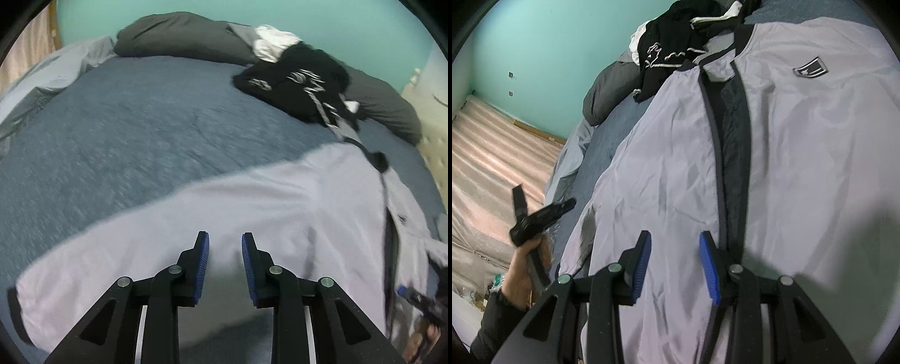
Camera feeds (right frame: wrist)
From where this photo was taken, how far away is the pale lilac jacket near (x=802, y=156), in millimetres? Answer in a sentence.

The pale lilac jacket near (x=802, y=156) lies at roughly 100 mm from the camera.

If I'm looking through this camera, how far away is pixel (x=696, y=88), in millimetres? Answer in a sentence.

The distance from the camera to pixel (x=696, y=88) is 210 mm.

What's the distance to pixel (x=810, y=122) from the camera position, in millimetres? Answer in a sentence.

In camera coordinates, pixel (x=810, y=122) has a depth of 96 mm.

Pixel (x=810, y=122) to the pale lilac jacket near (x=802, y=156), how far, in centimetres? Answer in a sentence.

The straight-line distance between pixel (x=810, y=122) and the pale lilac jacket near (x=802, y=156) is 3.2 cm.

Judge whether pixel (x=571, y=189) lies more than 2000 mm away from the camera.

no

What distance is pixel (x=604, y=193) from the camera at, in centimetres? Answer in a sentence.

The range from the camera to pixel (x=604, y=193) is 30.7 cm.

